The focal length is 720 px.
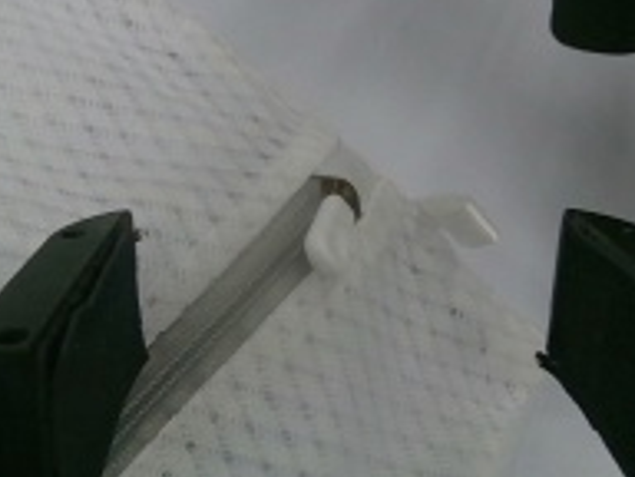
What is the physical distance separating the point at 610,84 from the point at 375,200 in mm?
135

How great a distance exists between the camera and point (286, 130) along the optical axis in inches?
7.38

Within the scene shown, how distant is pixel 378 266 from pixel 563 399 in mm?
65

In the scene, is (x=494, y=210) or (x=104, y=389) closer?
(x=104, y=389)

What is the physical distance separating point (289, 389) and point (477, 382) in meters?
0.056

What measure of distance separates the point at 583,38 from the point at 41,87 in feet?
0.367

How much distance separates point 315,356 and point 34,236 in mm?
65

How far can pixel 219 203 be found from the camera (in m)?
0.167

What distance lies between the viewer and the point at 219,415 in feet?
0.471

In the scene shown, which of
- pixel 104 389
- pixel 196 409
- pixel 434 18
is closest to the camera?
pixel 104 389

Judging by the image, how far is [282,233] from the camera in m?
0.169

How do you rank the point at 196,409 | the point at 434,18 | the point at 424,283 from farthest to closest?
the point at 434,18 → the point at 424,283 → the point at 196,409

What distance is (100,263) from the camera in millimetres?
86

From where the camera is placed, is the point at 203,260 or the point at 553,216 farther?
the point at 553,216

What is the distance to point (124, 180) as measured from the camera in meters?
0.158

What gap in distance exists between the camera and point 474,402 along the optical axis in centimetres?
18.3

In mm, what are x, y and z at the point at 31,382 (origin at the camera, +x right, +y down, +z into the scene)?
(-26, 13, 64)

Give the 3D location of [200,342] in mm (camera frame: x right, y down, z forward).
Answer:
(-24, 21, 147)

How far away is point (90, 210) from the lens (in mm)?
150

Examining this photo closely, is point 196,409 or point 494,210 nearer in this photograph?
point 196,409

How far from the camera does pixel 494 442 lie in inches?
7.12

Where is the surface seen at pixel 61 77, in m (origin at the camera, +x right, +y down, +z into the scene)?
(-0.059, -0.037, 0.160)
